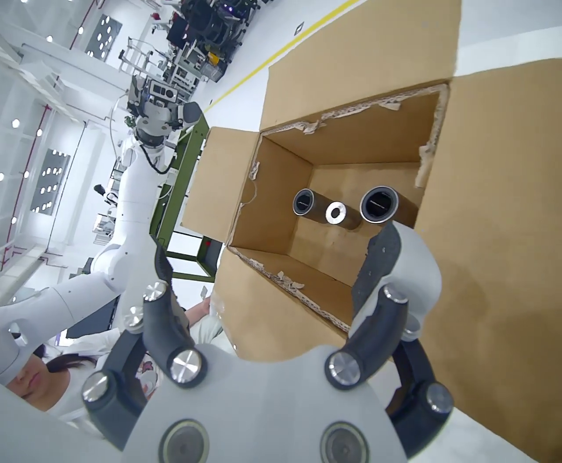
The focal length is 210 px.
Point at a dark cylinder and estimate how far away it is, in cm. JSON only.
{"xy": [315, 203], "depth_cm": 36.2}
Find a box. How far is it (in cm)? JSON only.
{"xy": [338, 137], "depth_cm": 31.0}
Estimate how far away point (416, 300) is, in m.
0.074
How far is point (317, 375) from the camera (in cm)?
5.9
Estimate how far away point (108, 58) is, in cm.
470.2
